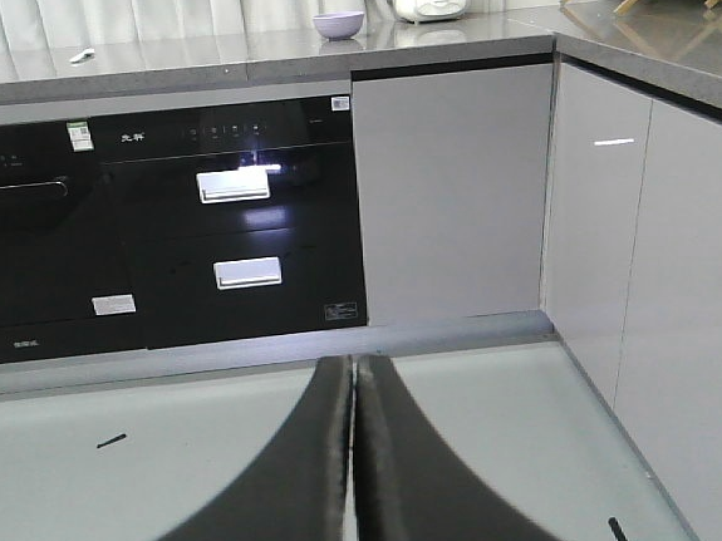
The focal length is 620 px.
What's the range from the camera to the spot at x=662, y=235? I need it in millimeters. It's roughly 1047 mm from the lens.
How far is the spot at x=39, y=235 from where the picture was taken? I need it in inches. Approximately 59.6 in.
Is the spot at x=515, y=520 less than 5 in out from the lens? Yes.
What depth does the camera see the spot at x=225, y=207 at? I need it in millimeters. About 1524 mm from the camera.
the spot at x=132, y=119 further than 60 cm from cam Yes.
